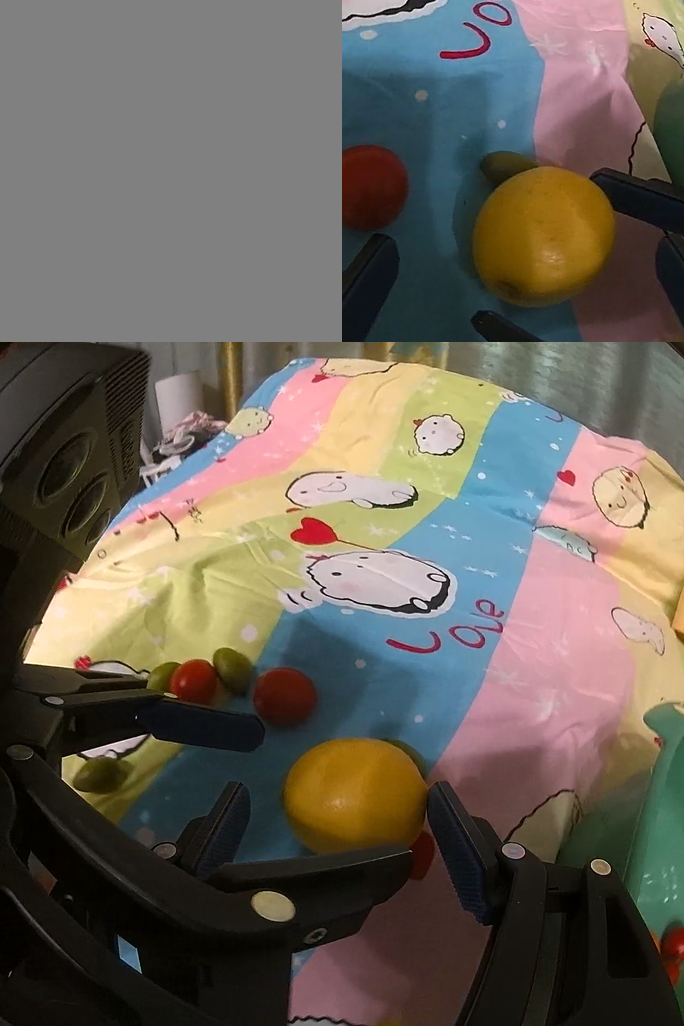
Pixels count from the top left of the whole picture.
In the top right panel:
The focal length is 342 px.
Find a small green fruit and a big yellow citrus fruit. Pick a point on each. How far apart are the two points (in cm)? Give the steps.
Small green fruit: at (504, 166), depth ≈ 15.1 cm
Big yellow citrus fruit: at (543, 235), depth ≈ 10.7 cm
Gap in the image plane ≈ 2.5 cm
Depth gap = 15.1 - 10.7 = 4.4 cm
Distance = √(gap in the image plane² + depth gap²) = √(2.5² + 4.4²) = 5.1 cm
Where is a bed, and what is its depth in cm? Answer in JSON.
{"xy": [420, 92], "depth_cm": 13.5}
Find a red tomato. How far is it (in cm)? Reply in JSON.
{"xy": [365, 186], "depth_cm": 10.6}
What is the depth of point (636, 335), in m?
0.148
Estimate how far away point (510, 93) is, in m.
0.162
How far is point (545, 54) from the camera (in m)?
0.176
